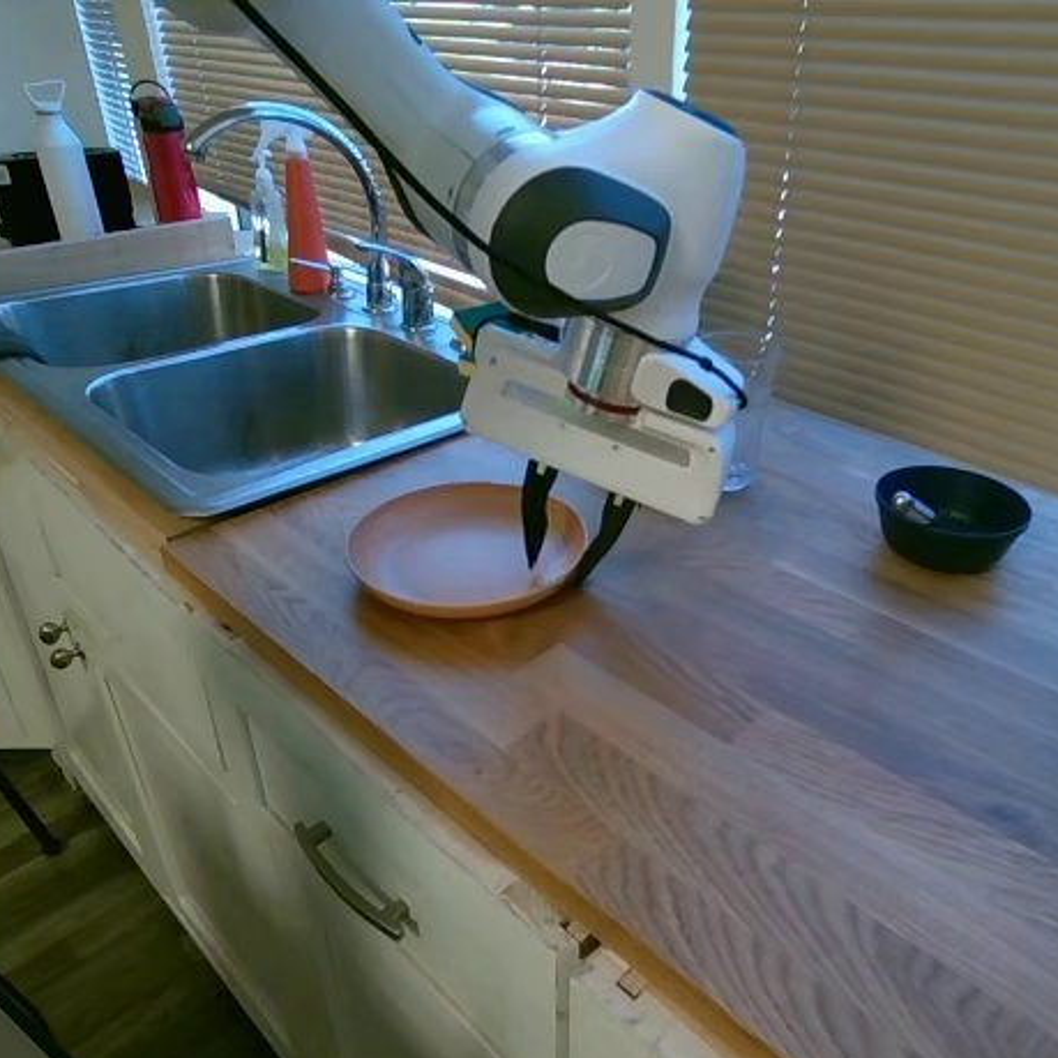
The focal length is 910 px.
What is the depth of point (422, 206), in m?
0.542
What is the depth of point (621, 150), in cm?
48.8
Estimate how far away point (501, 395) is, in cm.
63.9
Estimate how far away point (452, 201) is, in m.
0.506
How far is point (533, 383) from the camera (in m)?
0.627
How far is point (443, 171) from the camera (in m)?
0.515
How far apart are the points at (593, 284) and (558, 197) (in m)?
0.052
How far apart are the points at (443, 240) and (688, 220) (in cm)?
14.3
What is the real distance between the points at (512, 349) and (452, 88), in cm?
16.3
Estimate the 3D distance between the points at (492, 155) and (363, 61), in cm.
8.6
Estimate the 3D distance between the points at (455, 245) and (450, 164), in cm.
4.4
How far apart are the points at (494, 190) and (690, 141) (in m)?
0.114
